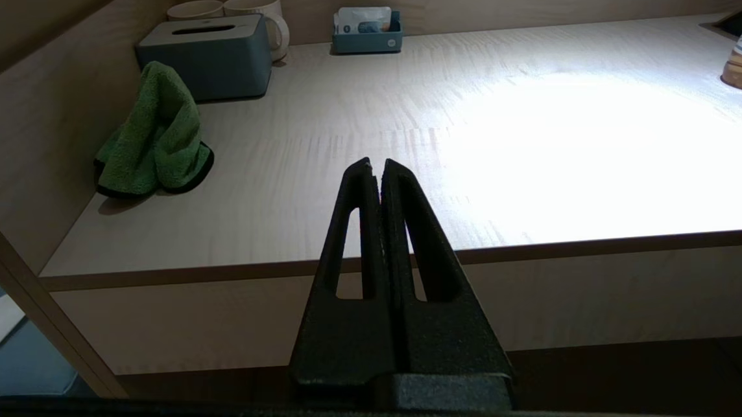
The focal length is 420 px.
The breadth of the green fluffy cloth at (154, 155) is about 3.8 in.
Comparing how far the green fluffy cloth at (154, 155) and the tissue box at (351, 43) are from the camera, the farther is the tissue box.
